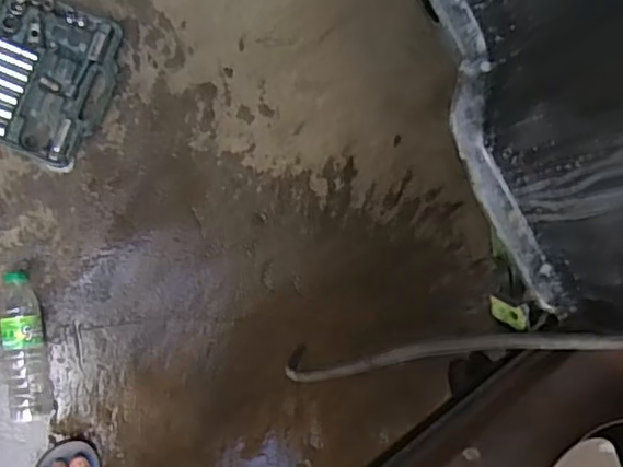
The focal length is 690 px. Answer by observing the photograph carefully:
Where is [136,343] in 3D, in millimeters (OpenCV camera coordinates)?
(-270, 170, 1029)

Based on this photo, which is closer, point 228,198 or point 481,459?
point 481,459

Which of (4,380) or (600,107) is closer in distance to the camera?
(600,107)

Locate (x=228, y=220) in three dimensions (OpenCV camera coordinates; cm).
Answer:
(-13.4, -2.0, 108.7)

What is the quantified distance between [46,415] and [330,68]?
2.317ft

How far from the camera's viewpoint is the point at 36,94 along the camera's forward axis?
0.988 m

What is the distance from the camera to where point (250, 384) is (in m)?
1.082

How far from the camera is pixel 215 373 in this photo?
1063 mm

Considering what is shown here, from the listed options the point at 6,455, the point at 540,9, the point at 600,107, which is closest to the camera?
the point at 600,107

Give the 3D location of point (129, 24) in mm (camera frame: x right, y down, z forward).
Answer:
(-285, -324, 1071)

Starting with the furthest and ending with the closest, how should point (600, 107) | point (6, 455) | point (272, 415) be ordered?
point (272, 415) > point (6, 455) > point (600, 107)

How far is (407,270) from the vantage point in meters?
1.145

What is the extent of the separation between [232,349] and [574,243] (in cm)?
70.4

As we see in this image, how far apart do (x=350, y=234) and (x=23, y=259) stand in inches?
20.41

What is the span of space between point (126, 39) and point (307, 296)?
1.618 feet

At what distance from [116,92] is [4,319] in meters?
0.385

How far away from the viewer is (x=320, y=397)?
3.632ft

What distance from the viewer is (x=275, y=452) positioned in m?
1.079

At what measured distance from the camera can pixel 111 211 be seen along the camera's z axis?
103.9 centimetres

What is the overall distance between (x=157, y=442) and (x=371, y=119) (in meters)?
0.617

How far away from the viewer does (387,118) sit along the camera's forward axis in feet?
3.811

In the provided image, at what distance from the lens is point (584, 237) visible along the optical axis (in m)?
0.452
